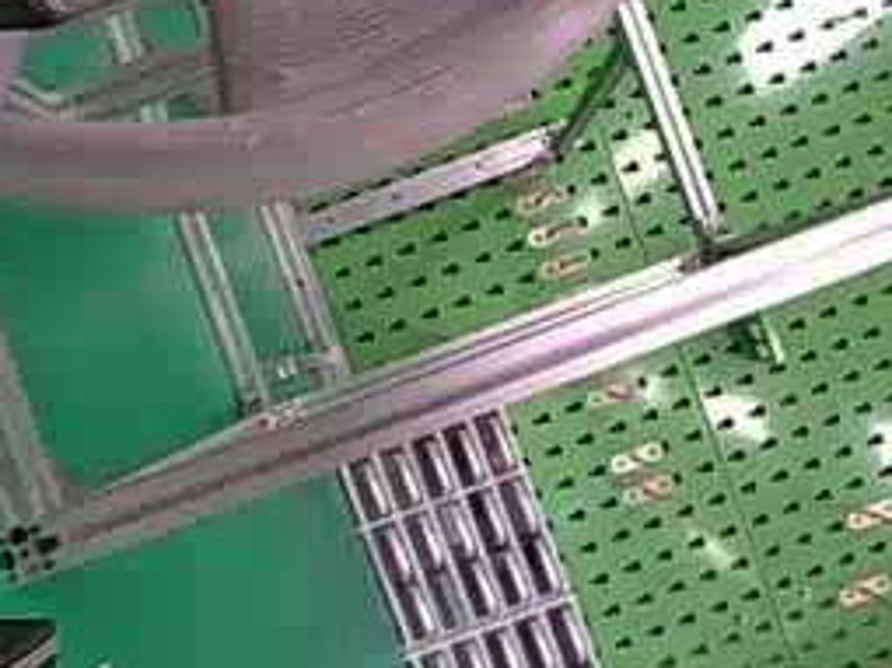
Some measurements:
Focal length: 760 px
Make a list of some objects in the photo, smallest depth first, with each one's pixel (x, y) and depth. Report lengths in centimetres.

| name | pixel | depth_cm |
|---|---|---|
| small white piece | [540, 201] | 110.3 |
| small white piece | [547, 236] | 110.3 |
| small white piece | [571, 264] | 110.3 |
| green metal pegboard | [397, 288] | 110.4 |
| small white piece | [613, 393] | 110.4 |
| small white piece | [641, 456] | 110.4 |
| small white piece | [659, 487] | 110.4 |

